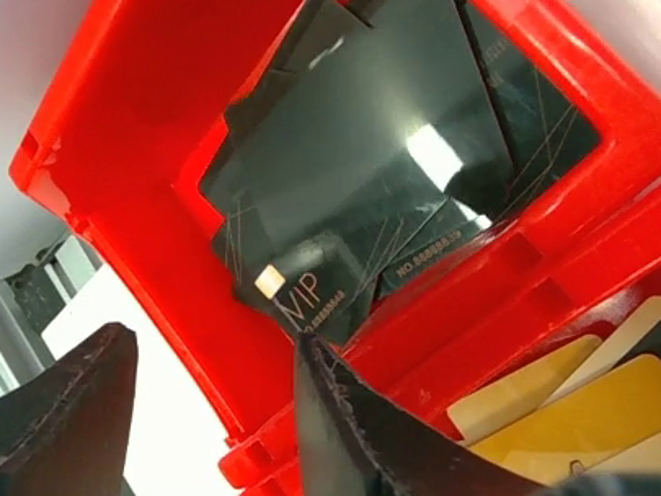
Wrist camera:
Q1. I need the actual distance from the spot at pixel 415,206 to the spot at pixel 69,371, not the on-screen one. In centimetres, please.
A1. about 13.2 cm

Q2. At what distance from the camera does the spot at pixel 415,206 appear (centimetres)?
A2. about 21.9 cm

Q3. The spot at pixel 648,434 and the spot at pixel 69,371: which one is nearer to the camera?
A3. the spot at pixel 69,371

